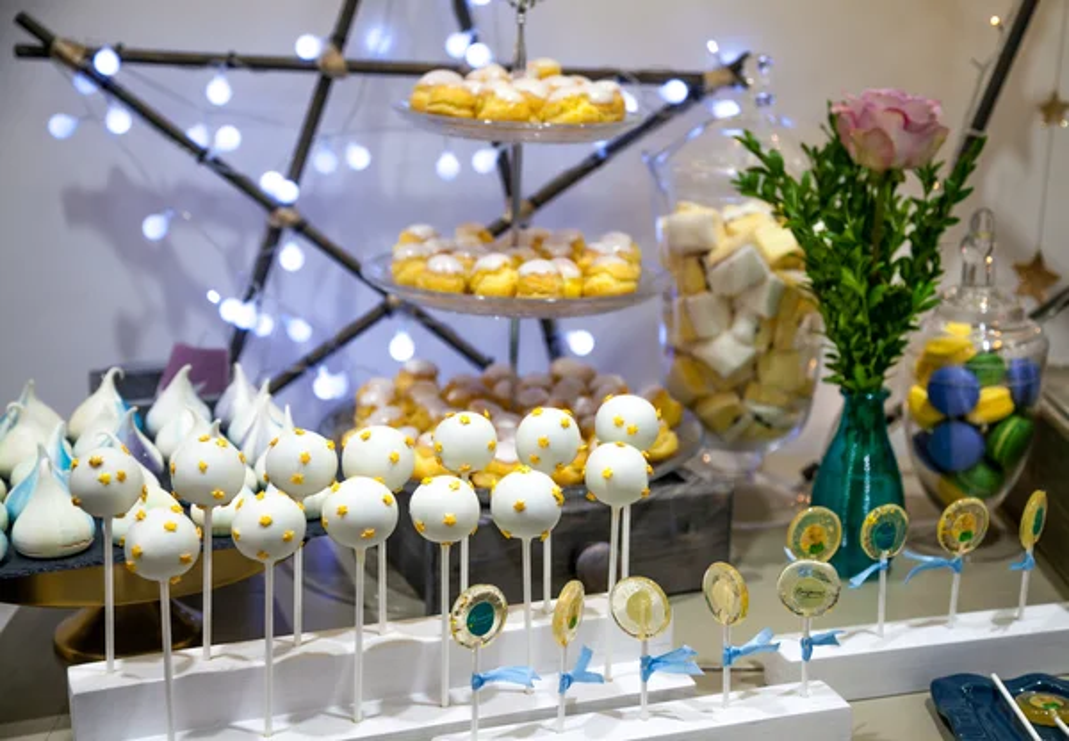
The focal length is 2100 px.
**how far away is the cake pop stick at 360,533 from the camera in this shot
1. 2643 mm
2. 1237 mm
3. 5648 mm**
2.

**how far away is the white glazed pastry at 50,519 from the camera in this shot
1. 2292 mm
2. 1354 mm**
2.

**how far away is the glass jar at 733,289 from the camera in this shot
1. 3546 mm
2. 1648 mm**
2.

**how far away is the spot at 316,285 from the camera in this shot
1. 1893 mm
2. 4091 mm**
1.

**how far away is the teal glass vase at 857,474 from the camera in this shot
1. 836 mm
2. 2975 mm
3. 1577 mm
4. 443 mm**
3.

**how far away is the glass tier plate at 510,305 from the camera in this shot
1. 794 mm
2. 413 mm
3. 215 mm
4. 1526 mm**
4.

